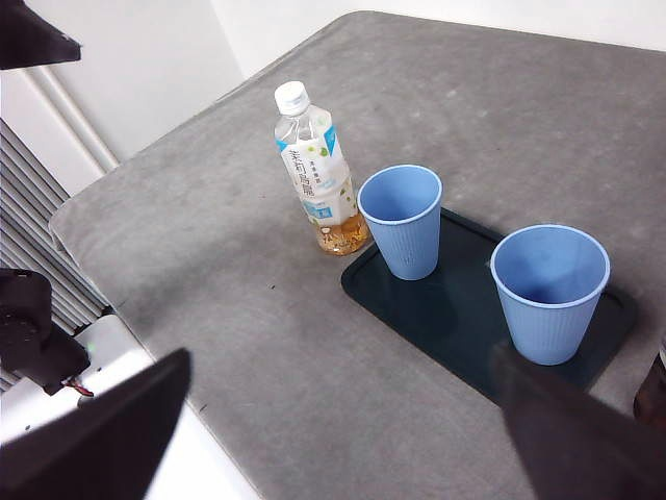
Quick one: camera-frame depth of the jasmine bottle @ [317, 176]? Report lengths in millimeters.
It's roughly 480 mm from the lens.

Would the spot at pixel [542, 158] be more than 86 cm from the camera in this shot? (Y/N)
N.

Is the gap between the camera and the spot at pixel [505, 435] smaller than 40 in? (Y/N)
Y.

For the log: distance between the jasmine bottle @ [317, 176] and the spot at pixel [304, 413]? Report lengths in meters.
They're about 0.234 m apart.

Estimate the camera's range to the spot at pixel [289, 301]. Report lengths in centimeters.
It's roughly 54.5 cm from the lens.

